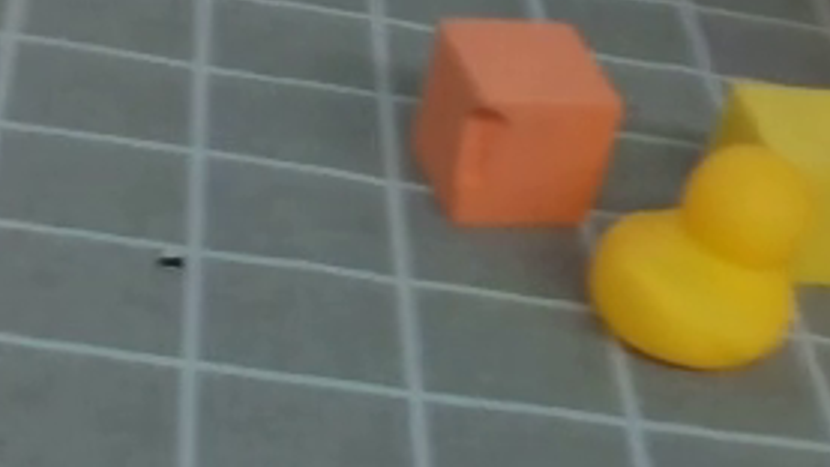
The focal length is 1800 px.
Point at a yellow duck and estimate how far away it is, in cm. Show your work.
Location: (690, 282)
Endpoints: (679, 362), (716, 153)
Apparent size = sqrt((716 - 679)^2 + (362 - 153)^2) = 212 px
Actual size: about 5.2 cm
Distance = focal length * actual size / apparent size = 1800 * 5.2 / 212 = 44.2 cm
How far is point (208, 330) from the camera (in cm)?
40.4
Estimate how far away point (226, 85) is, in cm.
48.0
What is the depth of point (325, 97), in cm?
48.6
